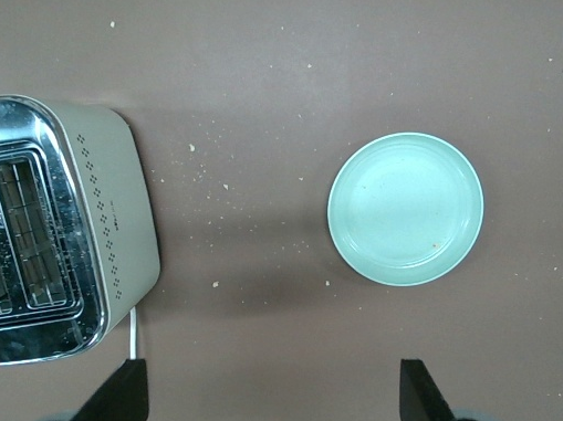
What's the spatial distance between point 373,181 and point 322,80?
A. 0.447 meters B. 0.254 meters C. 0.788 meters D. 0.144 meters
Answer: D.
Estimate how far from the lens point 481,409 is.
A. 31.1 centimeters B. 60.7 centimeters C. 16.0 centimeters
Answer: B.
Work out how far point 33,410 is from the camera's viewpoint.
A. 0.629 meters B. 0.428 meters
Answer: A.
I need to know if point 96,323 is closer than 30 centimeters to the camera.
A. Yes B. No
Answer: B.
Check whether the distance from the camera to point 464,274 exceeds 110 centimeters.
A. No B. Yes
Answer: A.
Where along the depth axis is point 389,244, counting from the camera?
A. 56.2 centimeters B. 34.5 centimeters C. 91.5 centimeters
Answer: A.
